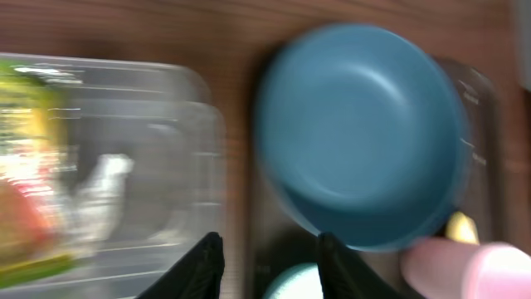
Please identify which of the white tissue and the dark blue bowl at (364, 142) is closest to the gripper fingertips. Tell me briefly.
closer: the white tissue

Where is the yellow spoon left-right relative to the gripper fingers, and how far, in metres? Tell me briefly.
Close to 0.212 m right.

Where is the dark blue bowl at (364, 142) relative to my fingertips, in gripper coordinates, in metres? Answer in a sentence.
Measured from the fingertips in the gripper's frame, the dark blue bowl at (364, 142) lies 0.106 m right, 0.048 m down and 0.195 m forward.

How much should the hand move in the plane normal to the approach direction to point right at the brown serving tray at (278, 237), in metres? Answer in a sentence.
The sideways and vertical offset from the gripper's axis to the brown serving tray at (278, 237) is 0.011 m right and 0.118 m down.

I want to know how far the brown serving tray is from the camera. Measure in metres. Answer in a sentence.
It's 0.261 m away.

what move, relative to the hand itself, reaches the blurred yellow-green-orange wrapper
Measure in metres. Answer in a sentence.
Travel 0.139 m left, 0.018 m up and 0.073 m forward.

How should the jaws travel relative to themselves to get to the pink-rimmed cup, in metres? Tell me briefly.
About 0.156 m right, 0.104 m down and 0.076 m forward.

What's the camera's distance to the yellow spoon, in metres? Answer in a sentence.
It's roughly 0.292 m from the lens.

